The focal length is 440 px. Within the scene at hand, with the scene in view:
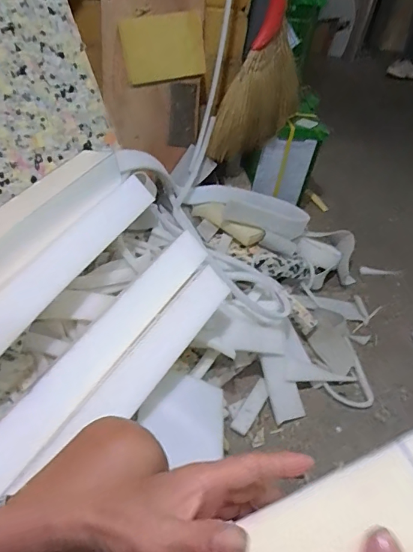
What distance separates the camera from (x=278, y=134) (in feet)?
4.722

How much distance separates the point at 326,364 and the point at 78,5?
1.105 m

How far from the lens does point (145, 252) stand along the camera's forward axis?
955 millimetres

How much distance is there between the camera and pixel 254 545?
26.6 centimetres

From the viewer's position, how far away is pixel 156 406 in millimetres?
740

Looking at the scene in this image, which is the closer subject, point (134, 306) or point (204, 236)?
point (134, 306)

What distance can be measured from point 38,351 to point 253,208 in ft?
2.408

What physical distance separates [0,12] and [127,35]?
34.0cm

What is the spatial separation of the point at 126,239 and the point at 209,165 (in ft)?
1.444

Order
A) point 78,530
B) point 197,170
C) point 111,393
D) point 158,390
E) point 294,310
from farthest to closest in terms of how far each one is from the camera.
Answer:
1. point 197,170
2. point 294,310
3. point 158,390
4. point 111,393
5. point 78,530

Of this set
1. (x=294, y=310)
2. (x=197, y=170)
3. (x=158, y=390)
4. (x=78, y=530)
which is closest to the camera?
(x=78, y=530)

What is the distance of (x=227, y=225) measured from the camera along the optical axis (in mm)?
1255

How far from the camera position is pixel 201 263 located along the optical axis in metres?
0.869

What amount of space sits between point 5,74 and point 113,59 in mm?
344

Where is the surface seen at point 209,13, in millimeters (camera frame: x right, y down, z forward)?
(6, -688, 1194)

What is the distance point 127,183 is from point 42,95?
25.8cm

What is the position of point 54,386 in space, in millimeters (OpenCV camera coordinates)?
(-228, 167, 658)

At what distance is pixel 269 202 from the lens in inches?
52.22

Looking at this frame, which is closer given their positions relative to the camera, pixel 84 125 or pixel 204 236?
pixel 84 125

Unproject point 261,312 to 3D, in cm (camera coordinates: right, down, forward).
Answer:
(12.4, 8.3, 101.0)

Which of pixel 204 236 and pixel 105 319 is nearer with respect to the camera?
pixel 105 319

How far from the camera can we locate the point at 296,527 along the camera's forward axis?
265 millimetres

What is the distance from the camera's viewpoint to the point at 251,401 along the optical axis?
958 mm
